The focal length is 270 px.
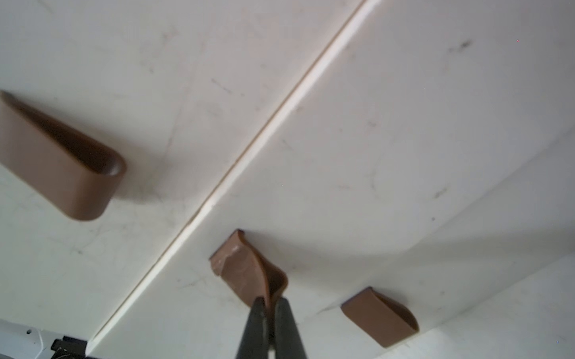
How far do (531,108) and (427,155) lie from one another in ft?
0.09

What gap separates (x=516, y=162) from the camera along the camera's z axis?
84mm

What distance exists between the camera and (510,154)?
81 mm

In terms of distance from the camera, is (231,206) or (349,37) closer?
(349,37)

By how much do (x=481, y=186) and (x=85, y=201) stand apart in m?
0.12

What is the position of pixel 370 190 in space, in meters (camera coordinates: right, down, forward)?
(0.026, 0.003, 0.088)

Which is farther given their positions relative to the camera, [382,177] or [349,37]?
[382,177]

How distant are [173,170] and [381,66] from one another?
62 millimetres

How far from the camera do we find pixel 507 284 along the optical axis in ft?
0.48

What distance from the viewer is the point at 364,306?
0.13 metres

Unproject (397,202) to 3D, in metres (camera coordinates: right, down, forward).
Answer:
(0.036, 0.007, 0.092)

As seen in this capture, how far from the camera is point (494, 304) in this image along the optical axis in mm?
149

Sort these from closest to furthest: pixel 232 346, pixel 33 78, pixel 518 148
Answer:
pixel 33 78, pixel 518 148, pixel 232 346

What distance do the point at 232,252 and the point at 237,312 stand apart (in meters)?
0.05

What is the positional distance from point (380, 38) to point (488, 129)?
4.1cm

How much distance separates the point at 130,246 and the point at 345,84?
9.2 centimetres

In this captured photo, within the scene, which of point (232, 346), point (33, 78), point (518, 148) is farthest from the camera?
point (232, 346)

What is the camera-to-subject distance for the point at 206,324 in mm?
135

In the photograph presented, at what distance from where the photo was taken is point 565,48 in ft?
0.21

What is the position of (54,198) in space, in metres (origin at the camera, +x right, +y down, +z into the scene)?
(-0.061, 0.005, 0.066)

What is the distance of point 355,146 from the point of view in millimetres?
76

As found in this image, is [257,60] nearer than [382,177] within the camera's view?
Yes

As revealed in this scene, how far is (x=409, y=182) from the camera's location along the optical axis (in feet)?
0.28
